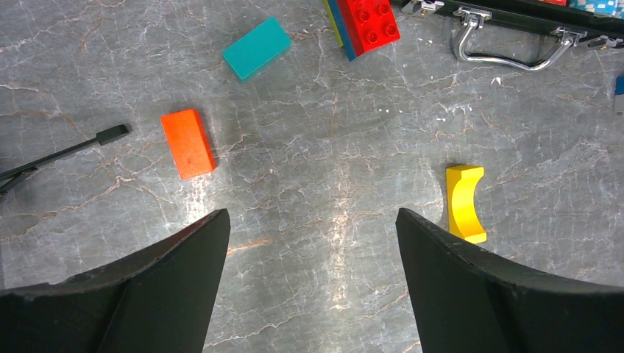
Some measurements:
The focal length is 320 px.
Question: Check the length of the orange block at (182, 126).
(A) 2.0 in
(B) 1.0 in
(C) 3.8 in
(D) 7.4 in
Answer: (A) 2.0 in

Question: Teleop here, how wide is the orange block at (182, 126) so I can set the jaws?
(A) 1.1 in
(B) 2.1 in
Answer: (A) 1.1 in

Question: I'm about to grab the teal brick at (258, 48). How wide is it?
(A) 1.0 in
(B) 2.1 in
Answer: (A) 1.0 in

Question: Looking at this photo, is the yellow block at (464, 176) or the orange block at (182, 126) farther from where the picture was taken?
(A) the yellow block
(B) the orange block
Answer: (A) the yellow block

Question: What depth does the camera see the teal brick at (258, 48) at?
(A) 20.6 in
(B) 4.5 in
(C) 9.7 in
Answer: (C) 9.7 in

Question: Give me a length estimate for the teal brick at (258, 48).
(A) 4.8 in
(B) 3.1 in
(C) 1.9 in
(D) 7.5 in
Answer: (C) 1.9 in

